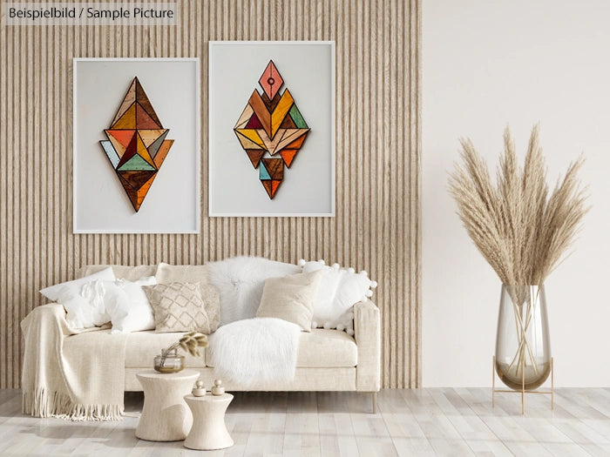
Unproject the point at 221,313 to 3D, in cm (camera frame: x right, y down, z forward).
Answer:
(-55, 56, 457)

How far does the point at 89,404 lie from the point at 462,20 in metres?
3.55

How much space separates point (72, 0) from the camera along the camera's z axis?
4914 mm

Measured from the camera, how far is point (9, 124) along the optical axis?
193 inches

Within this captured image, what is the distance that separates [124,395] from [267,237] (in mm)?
1446

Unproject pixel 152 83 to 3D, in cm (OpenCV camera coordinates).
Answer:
(-107, -102, 491)

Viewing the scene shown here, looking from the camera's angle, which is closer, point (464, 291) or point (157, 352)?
point (157, 352)

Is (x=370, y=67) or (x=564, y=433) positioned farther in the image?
(x=370, y=67)

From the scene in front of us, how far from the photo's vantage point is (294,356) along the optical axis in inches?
159

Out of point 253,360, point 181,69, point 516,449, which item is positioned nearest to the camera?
point 516,449

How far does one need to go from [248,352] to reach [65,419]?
3.64ft

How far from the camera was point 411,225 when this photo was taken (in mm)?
4918

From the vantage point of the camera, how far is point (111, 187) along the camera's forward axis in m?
4.91

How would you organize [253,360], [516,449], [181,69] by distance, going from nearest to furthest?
1. [516,449]
2. [253,360]
3. [181,69]

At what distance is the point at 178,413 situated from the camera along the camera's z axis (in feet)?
11.6

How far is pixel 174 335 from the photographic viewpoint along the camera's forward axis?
4.16m

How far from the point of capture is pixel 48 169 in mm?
4914

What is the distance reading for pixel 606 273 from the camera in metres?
4.90

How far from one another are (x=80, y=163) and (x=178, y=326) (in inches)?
57.9

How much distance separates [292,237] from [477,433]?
189 centimetres

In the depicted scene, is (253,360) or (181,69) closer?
(253,360)

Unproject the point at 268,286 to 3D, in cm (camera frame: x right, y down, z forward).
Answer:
(-23, 38, 449)

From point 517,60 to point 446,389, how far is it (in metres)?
2.37
